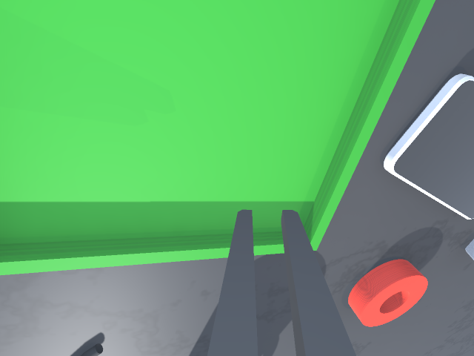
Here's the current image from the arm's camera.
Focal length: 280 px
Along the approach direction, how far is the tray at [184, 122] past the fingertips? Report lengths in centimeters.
4.0 cm

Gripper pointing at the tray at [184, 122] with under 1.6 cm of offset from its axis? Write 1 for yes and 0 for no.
0

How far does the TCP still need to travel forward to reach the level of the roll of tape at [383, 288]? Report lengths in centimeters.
4.6 cm

